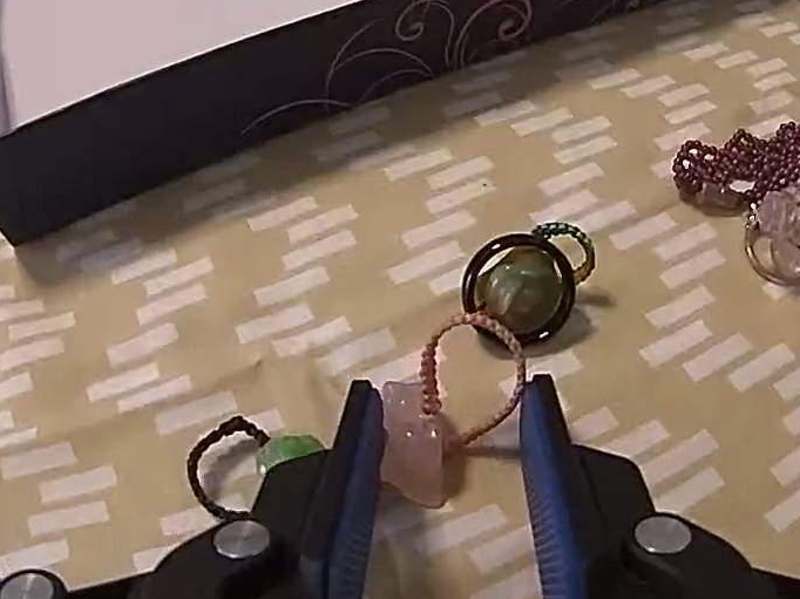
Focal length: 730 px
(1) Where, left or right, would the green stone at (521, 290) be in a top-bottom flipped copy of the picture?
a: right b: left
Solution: a: right
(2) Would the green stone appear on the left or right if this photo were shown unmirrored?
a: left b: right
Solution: b: right
